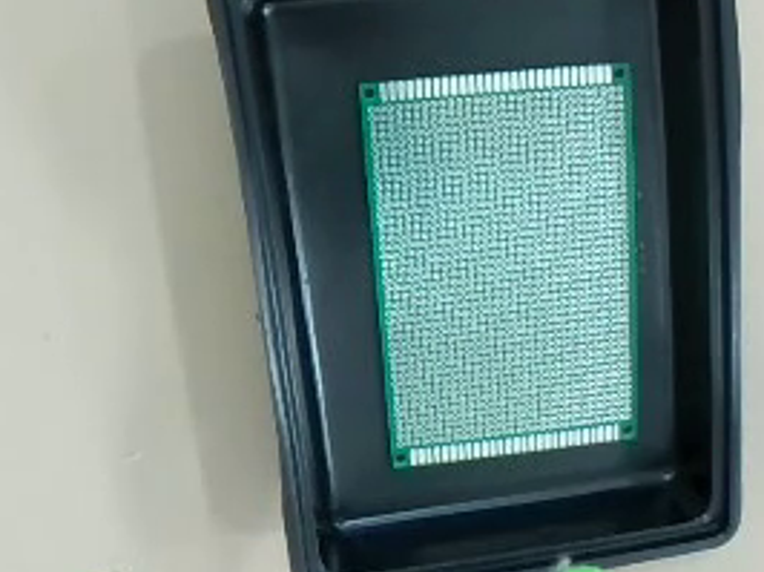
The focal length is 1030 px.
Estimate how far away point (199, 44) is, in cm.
28.4
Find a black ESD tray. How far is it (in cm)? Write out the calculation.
Position in the image: (323, 15)
Opposite edges: (255, 283), (736, 213)
Apparent size = √((736 − 255)² + (283 − 213)²) = 486 px
Actual size ≈ 13.3 cm
Depth = focal length × actual size ÷ apparent size = 1030 × 13.3 ÷ 486 = 28.2 cm
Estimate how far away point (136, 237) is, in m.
0.299
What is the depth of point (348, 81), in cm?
28.5
